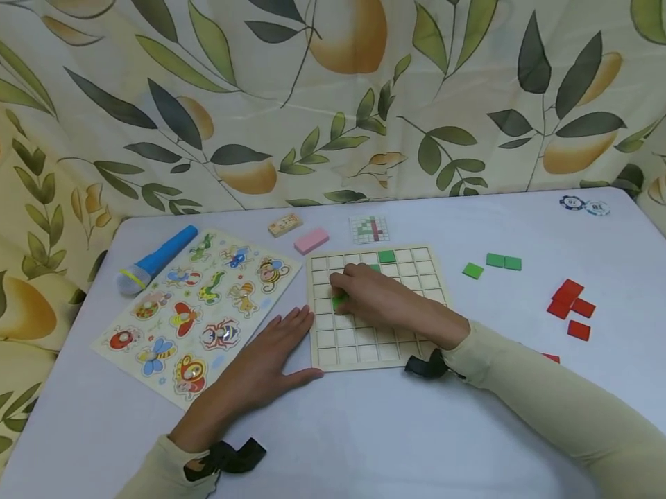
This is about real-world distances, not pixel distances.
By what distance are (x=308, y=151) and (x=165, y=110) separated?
0.219 metres

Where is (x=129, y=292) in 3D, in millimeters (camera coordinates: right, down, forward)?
(-348, 83, 556)

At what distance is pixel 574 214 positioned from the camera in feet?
2.032

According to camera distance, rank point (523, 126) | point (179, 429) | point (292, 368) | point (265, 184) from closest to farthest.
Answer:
point (179, 429)
point (292, 368)
point (523, 126)
point (265, 184)

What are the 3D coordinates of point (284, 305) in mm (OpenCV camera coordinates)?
(-79, 101, 535)

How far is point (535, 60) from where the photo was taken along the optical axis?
432 millimetres

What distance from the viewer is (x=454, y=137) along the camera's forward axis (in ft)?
1.777

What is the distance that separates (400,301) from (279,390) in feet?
0.681

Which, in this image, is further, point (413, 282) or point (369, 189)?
point (369, 189)

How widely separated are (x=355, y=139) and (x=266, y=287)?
0.308 m

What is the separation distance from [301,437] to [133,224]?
55.2 centimetres

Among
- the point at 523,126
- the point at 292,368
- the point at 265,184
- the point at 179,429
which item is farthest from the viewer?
the point at 265,184

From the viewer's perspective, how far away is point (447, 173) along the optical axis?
1.995 feet

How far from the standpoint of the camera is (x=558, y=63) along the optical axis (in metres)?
0.442

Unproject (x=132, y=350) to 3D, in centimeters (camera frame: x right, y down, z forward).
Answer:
(-31.0, 17.4, 50.3)

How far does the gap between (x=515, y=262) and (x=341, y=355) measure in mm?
335

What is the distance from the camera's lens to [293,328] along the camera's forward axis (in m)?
0.495

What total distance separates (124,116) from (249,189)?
23.1 cm

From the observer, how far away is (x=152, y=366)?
485mm

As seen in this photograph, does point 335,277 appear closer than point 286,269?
Yes

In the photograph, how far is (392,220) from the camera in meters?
0.630

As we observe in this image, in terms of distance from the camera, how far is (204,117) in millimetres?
480

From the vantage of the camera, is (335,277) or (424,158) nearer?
(335,277)
